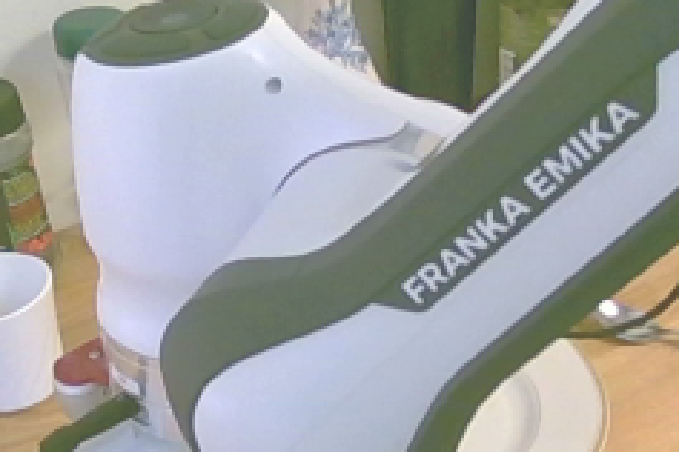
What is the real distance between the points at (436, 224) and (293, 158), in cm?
12.8
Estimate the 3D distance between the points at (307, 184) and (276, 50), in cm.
5.1
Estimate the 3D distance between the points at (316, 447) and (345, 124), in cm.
12.8
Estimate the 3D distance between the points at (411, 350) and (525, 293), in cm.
3.8
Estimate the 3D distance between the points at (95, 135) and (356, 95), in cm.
9.4
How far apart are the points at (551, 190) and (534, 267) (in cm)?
2.4
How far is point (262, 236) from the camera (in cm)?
37.3
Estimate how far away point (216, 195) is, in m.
0.412
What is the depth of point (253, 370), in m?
0.333
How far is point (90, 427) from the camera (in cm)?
47.0
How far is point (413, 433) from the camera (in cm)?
33.6
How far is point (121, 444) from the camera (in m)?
0.485
